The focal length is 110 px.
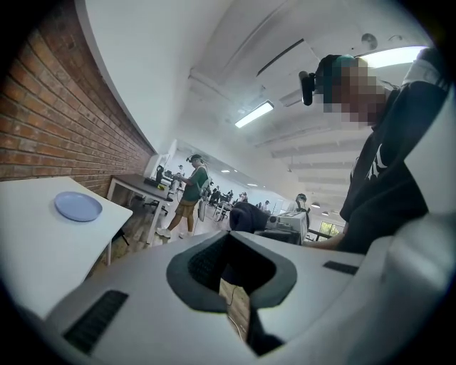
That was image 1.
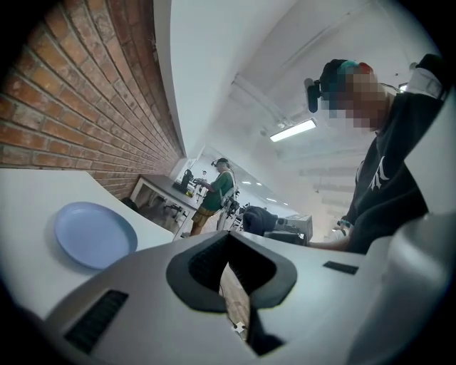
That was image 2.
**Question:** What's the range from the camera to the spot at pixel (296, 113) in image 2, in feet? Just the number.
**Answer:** 5.1

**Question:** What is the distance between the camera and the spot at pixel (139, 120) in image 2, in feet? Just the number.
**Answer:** 1.9

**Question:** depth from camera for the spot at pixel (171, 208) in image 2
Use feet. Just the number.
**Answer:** 8.4

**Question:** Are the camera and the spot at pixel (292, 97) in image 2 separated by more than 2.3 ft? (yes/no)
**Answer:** Yes

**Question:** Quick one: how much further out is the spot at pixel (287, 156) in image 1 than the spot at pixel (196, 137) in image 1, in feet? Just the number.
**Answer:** 2.1

